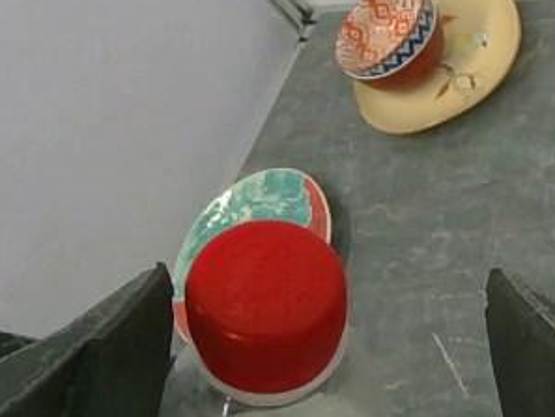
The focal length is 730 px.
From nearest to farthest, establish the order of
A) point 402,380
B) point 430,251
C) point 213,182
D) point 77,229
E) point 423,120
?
point 402,380 → point 430,251 → point 423,120 → point 77,229 → point 213,182

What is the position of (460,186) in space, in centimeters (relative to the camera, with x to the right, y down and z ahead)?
(17.6, -2.2, 69.0)

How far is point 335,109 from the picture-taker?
0.859 meters

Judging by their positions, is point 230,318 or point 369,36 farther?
point 369,36

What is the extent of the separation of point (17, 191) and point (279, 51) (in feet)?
1.347

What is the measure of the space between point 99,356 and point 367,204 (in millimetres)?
660

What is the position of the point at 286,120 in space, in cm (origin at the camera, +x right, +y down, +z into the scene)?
(1.3, -10.9, 90.6)

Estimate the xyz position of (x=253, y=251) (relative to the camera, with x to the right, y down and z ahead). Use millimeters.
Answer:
(-4, 8, 145)

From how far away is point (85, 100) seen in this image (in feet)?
2.764

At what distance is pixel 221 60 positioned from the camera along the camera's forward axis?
0.965 metres

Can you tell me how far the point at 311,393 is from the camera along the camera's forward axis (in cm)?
16.3

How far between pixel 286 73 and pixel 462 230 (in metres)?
0.387

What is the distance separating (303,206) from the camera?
788 mm

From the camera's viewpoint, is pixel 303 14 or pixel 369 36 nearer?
pixel 369 36

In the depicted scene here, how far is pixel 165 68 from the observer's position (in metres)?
0.909

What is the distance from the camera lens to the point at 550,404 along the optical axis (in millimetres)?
104

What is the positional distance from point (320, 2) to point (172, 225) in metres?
0.363

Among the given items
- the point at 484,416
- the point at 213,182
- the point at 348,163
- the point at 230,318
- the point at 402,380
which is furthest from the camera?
the point at 213,182

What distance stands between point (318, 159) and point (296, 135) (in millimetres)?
60

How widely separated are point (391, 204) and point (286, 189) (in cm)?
13.3

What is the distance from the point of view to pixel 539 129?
663 millimetres

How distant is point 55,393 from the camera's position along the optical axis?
0.091 meters

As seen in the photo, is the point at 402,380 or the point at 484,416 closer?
the point at 484,416
